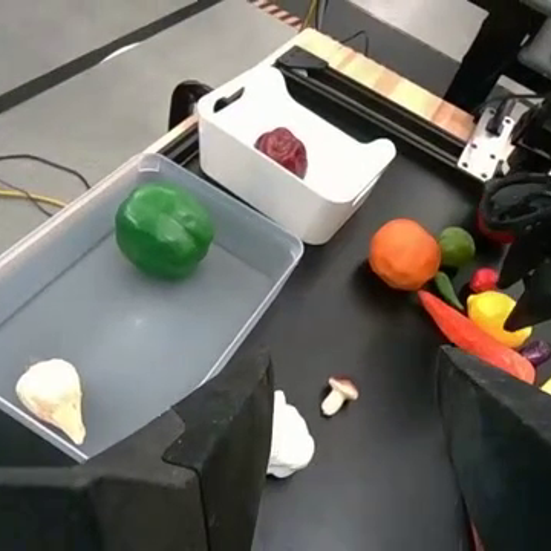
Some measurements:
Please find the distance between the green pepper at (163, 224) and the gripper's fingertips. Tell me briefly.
About 357 mm straight-line.
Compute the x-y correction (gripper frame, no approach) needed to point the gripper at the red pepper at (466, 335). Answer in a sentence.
The sideways and vertical offset from the gripper's axis to the red pepper at (466, 335) is 148 mm right and 173 mm down.
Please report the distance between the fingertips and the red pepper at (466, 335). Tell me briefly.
About 432 mm.
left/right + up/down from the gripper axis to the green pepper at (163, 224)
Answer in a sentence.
To line the gripper up with the green pepper at (163, 224) in its own frame, it should move 141 mm left and 46 mm down.
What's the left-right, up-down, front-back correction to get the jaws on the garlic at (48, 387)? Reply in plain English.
203 mm left, 140 mm down and 213 mm forward in the hand's frame.
